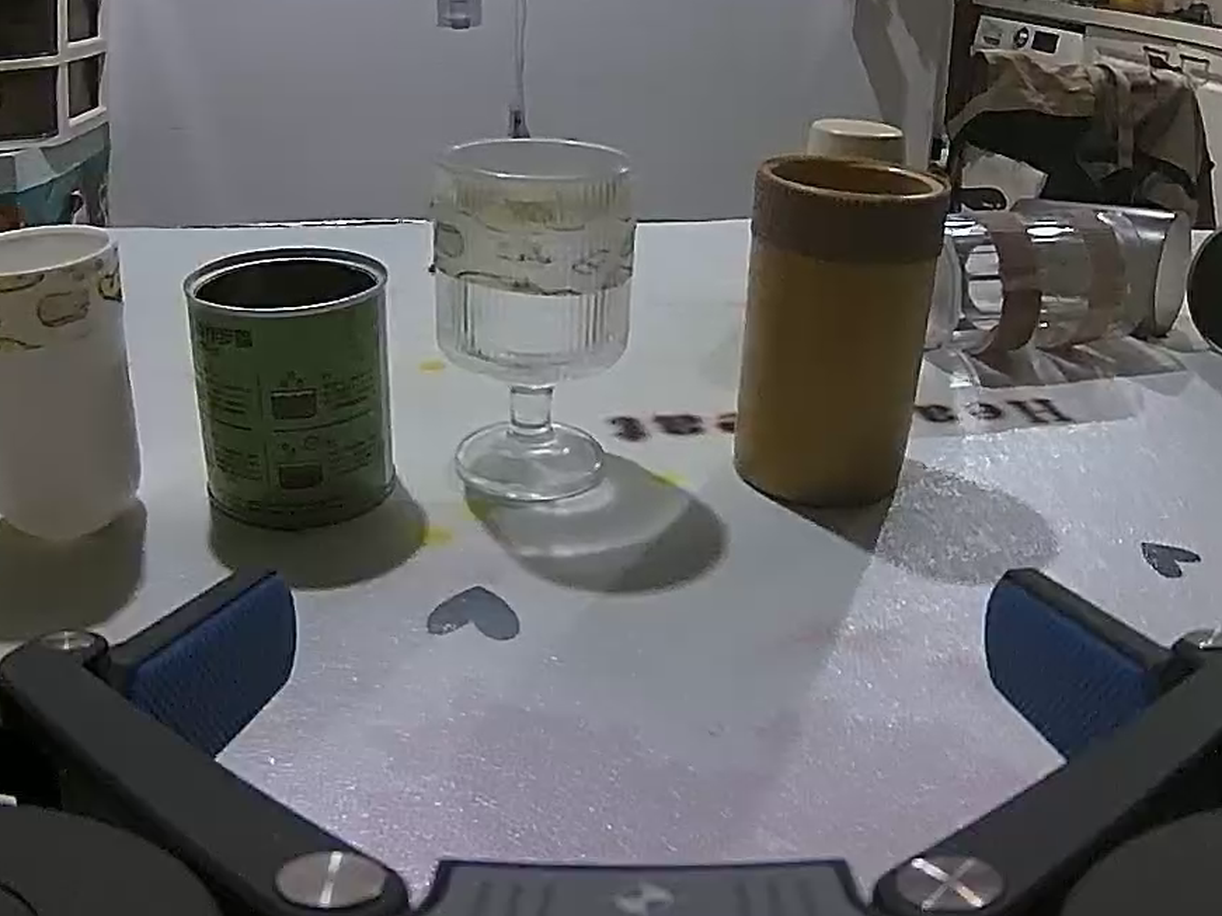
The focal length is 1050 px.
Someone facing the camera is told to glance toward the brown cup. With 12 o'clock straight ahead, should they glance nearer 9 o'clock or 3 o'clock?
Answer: 9 o'clock
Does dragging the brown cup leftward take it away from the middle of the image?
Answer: no
